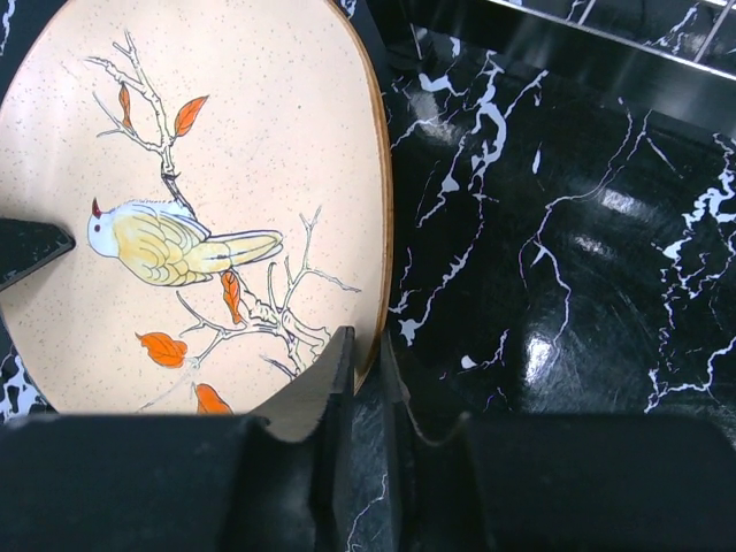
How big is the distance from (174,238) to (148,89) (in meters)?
0.063

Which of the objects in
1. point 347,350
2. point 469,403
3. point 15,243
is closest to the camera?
point 469,403

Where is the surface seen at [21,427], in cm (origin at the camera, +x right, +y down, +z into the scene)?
(-2.7, 1.1, 3.4)

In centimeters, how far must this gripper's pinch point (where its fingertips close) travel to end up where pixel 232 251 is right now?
6.9

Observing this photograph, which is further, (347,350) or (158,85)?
(158,85)

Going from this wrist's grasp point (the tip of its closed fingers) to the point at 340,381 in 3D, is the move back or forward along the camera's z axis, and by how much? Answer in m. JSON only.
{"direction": "back", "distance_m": 0.042}

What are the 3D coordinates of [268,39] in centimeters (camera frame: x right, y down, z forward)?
(-3.7, -8.6, 16.0)

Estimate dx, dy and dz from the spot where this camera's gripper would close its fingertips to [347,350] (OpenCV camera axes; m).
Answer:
(-0.005, 0.001, -0.017)

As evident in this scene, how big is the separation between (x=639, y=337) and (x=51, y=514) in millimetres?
206

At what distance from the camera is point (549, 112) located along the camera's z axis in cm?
20.0

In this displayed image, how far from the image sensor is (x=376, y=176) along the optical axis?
0.144 m

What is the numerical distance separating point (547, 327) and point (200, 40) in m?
0.184

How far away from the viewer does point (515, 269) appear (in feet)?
0.661

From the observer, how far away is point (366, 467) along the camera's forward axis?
0.710ft

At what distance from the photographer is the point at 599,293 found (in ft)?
0.629

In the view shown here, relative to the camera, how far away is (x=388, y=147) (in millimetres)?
143

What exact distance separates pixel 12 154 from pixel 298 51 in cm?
15.0

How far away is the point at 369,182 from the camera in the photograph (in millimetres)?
145

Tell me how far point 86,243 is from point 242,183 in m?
0.089

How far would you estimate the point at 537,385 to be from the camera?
19.7cm

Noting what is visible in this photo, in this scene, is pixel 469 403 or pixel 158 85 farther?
pixel 158 85

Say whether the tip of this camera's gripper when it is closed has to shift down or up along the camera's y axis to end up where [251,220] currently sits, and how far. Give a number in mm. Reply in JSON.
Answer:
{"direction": "up", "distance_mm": 43}

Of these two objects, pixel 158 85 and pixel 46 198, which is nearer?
pixel 158 85

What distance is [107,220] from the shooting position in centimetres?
20.2

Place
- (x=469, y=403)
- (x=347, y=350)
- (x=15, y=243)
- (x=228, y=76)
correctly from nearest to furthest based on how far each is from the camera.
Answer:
(x=469, y=403) < (x=347, y=350) < (x=228, y=76) < (x=15, y=243)

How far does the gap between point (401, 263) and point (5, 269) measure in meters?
0.172

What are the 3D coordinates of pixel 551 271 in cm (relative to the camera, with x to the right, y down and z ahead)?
(7.9, -0.4, 19.7)
